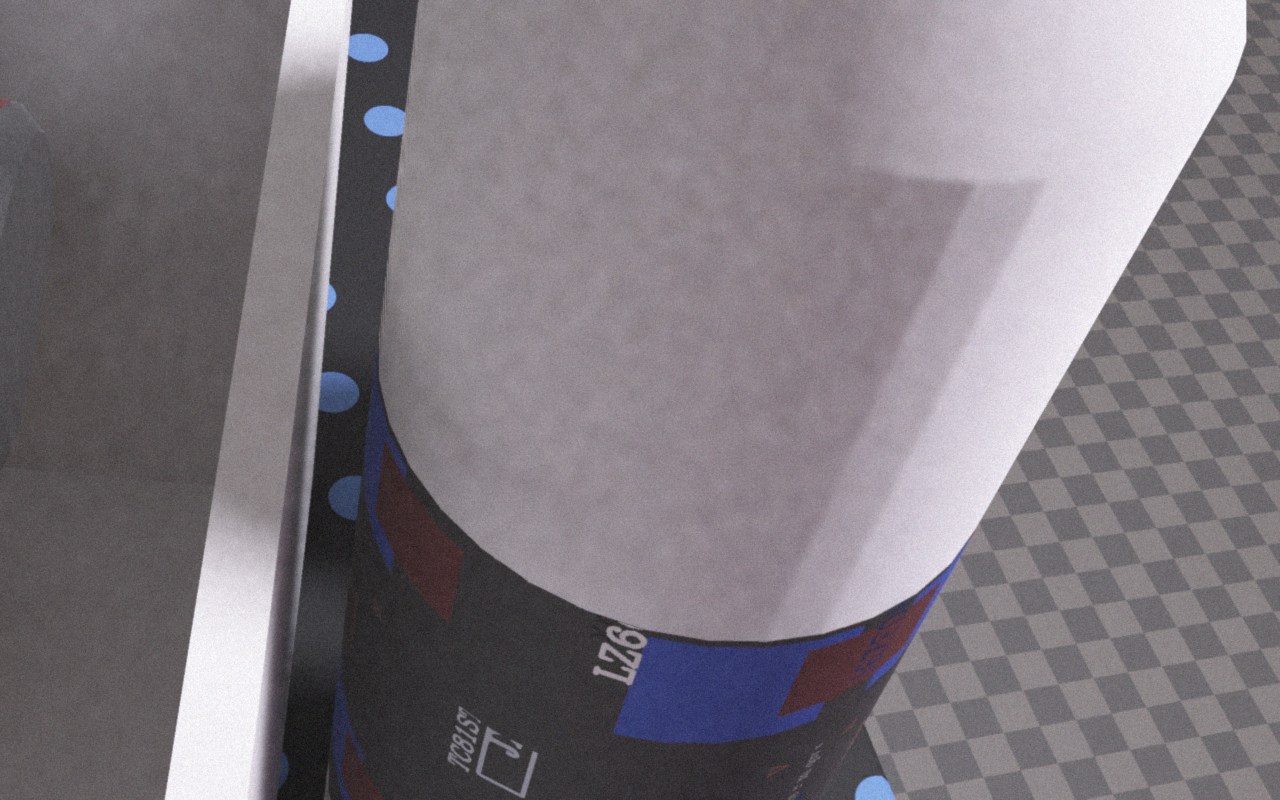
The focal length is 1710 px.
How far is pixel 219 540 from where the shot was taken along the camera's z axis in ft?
0.620

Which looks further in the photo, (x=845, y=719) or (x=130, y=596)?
(x=130, y=596)

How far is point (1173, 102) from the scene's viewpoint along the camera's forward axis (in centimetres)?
16.4

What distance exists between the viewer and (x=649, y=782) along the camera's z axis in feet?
0.781

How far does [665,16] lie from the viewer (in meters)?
0.152

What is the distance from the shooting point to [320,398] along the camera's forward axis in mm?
424

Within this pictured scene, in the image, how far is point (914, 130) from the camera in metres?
0.152

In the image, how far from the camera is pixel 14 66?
304 millimetres

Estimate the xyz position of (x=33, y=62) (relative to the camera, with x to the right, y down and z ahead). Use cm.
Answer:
(-10.7, -6.0, 30.3)

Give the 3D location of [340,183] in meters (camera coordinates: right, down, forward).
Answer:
(-0.083, -0.060, 0.475)

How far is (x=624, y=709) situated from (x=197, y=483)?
20.0 cm

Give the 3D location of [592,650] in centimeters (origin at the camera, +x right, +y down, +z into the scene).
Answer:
(-0.6, 3.2, 21.6)

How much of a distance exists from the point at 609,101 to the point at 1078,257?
5.1 cm

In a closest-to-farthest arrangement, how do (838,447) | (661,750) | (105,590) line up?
1. (838,447)
2. (661,750)
3. (105,590)

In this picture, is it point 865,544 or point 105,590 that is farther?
point 105,590

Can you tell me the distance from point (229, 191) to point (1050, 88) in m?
0.209

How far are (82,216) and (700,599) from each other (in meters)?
0.181

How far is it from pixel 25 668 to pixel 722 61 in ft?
0.858

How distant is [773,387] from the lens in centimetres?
17.6

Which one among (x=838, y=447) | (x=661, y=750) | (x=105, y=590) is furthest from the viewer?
(x=105, y=590)

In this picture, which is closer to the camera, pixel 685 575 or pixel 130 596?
pixel 685 575

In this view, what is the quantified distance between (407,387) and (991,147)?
87 millimetres

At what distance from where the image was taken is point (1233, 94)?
6.301 feet
